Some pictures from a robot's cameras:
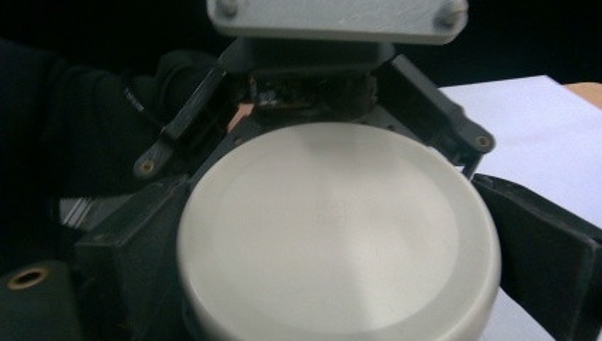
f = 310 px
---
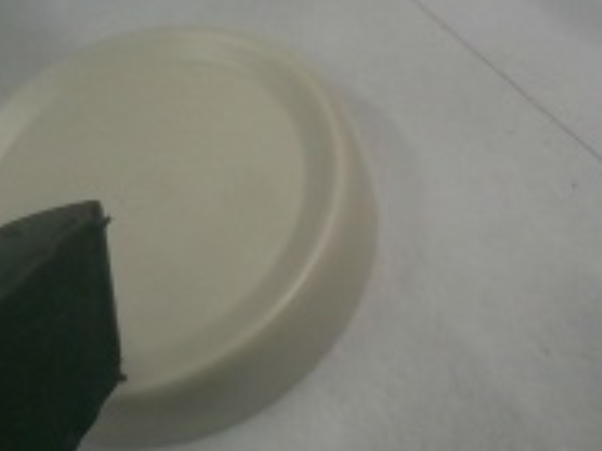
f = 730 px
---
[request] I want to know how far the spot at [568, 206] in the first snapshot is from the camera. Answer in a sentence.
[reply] The estimated depth of the spot at [568, 206] in the first snapshot from the camera is 30.8 centimetres.
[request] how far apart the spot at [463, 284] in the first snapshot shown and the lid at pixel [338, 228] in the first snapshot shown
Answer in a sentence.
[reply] Measured point to point, the spot at [463, 284] in the first snapshot shown and the lid at pixel [338, 228] in the first snapshot shown are 2.8 centimetres apart.
